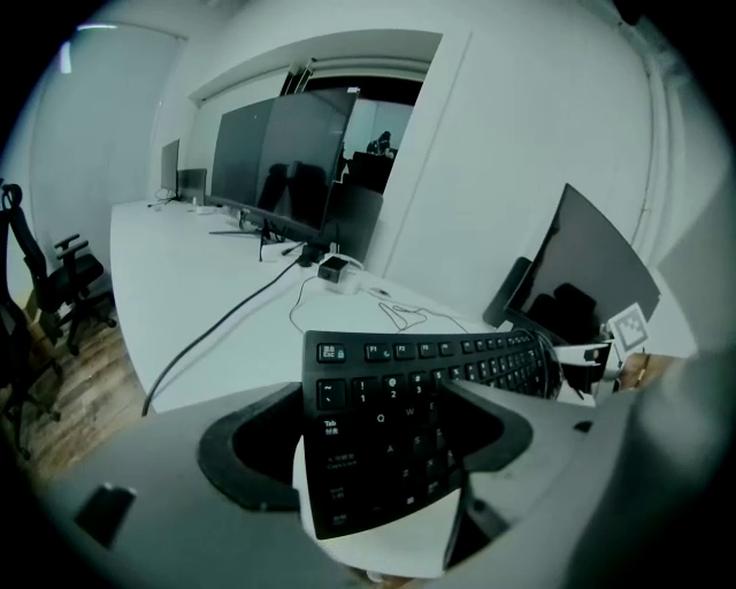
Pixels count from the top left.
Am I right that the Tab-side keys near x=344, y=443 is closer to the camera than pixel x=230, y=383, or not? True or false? true
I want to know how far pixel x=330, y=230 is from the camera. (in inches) ~22.6 inches
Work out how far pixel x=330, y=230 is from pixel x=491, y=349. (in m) ~0.570 meters
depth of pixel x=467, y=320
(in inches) ~20.8 inches
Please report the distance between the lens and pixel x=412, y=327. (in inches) ~15.8 inches
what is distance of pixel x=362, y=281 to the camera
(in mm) ~530 millimeters
